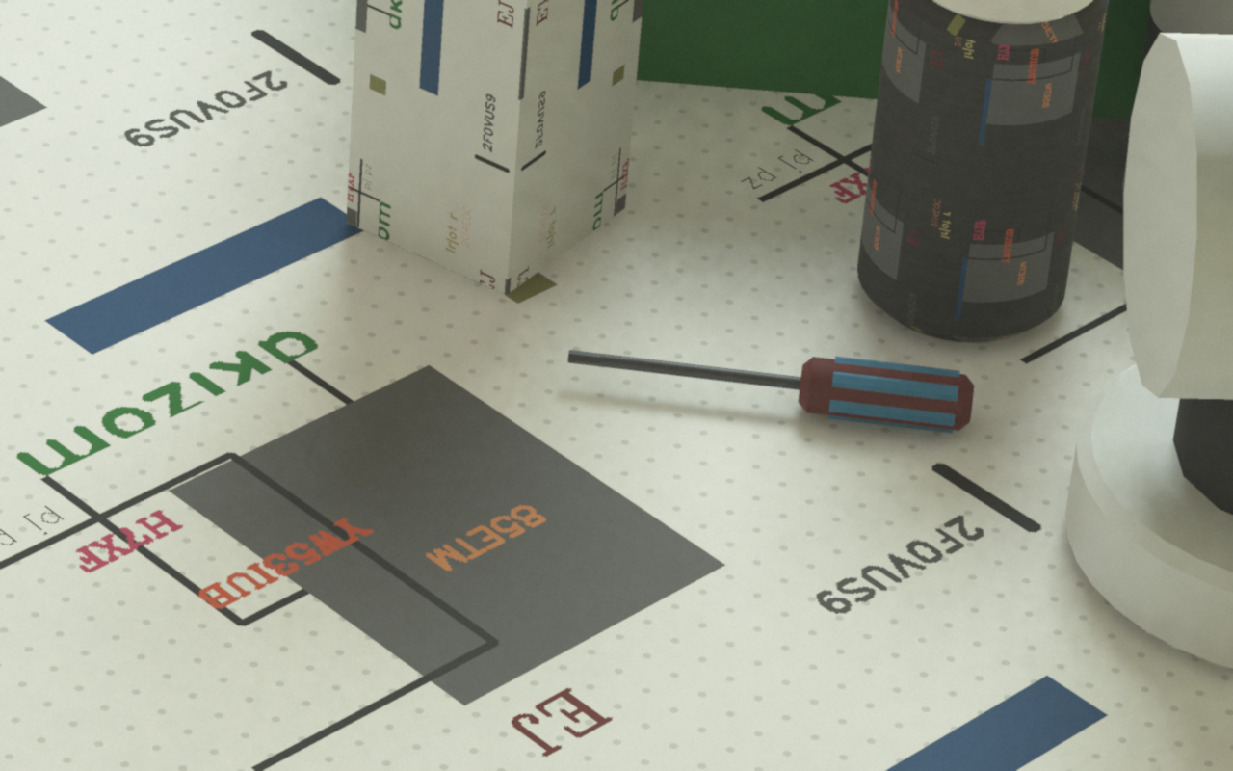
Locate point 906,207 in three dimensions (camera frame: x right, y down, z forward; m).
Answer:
(0.092, -0.056, 1.603)

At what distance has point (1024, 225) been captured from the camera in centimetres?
159.9

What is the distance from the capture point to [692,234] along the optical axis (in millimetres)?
1669

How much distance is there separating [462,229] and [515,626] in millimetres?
185

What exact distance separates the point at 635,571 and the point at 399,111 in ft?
0.64

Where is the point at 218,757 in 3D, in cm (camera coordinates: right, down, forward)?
(-11.3, 10.6, 143.1)

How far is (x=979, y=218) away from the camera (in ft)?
5.23

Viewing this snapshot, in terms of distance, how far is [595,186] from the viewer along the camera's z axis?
165.4 centimetres

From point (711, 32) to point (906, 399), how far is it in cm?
20.9

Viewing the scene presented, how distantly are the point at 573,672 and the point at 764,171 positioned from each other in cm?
28.4

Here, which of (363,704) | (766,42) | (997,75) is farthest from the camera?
(766,42)

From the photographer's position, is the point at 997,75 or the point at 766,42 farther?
the point at 766,42

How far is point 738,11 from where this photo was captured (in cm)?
172.8

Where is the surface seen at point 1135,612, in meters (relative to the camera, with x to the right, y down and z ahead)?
(0.155, 0.068, 1.505)

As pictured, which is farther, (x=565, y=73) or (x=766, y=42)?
(x=766, y=42)

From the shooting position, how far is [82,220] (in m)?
1.65

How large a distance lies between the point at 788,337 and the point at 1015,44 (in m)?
0.13

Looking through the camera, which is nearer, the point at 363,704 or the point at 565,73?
the point at 363,704

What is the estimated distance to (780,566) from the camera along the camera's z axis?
1524 mm

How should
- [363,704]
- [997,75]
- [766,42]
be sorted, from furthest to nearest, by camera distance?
1. [766,42]
2. [997,75]
3. [363,704]

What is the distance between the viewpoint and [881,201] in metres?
1.61

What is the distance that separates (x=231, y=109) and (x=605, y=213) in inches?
5.49

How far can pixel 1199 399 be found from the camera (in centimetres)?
149.9
